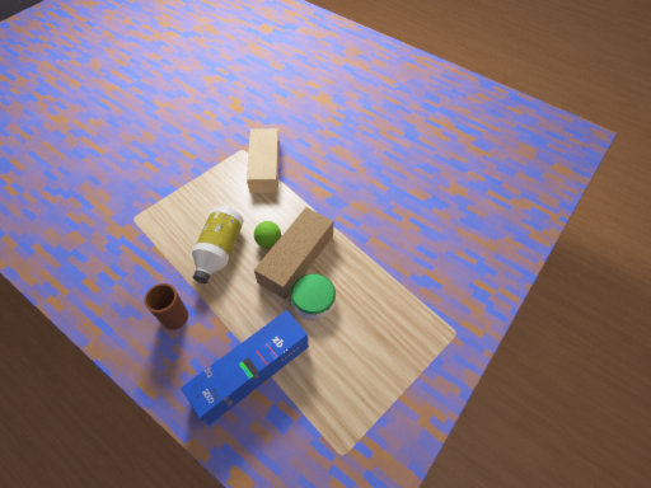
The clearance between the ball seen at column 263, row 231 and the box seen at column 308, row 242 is 10mm.
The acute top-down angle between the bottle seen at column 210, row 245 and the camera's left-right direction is 77 degrees.
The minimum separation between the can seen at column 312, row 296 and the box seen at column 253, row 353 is 24mm.
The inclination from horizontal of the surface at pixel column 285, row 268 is 1 degree.
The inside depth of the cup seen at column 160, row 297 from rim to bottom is 82mm.
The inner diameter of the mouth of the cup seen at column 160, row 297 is 48mm.
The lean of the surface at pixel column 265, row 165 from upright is 90 degrees.
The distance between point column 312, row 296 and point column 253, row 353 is 155mm.
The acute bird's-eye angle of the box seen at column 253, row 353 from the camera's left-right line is 40 degrees.
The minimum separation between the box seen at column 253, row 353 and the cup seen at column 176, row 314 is 122mm.
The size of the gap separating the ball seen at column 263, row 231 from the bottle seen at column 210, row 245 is 29mm.
